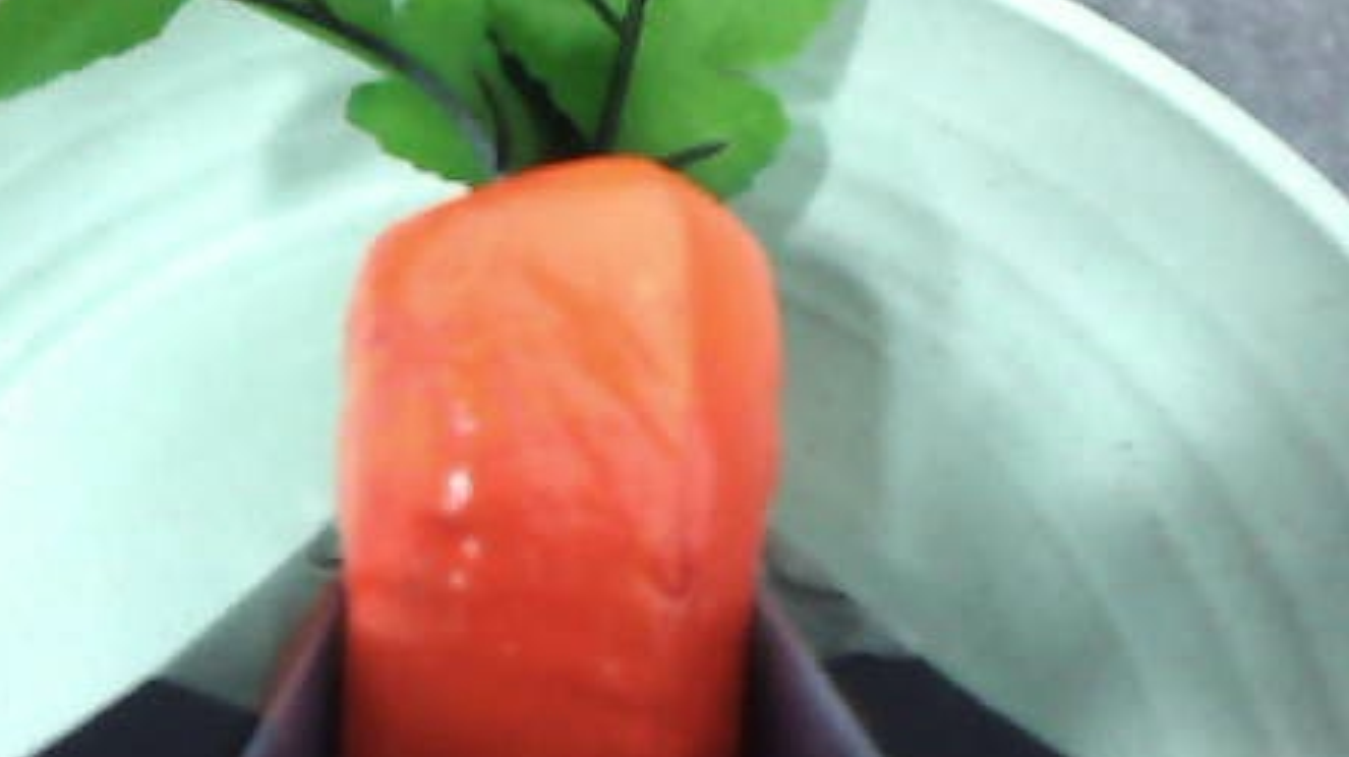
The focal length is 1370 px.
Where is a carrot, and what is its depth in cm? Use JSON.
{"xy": [560, 456], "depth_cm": 10.1}
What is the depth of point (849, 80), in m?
0.139
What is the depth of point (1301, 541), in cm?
12.4
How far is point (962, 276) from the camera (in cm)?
14.2
